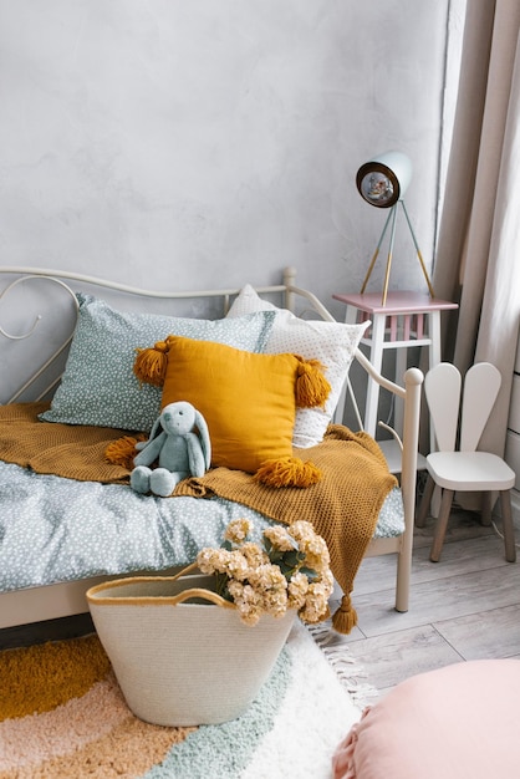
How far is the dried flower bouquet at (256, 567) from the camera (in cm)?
149.1
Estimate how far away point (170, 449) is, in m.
1.812
